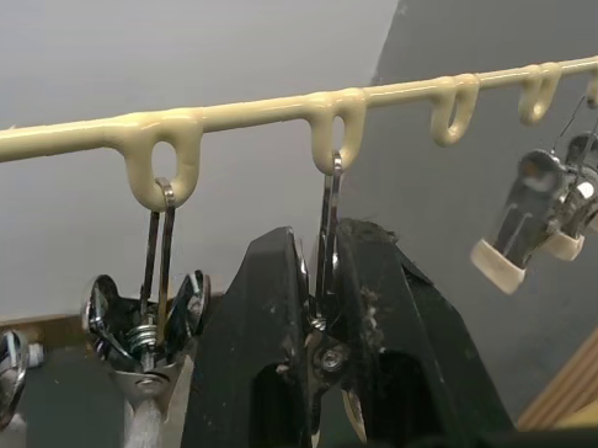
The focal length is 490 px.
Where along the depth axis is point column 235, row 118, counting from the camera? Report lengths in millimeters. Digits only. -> 89
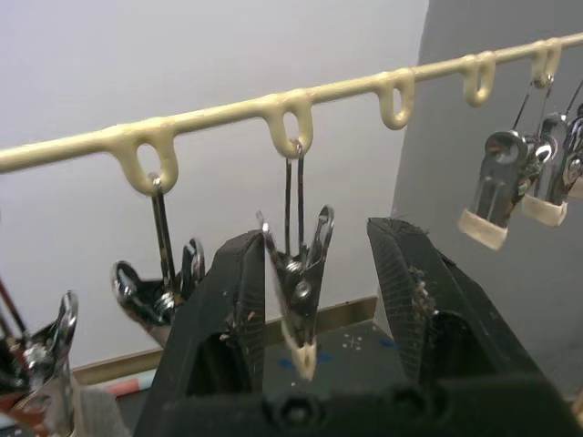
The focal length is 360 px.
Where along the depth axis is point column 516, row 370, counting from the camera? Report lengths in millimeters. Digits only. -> 61
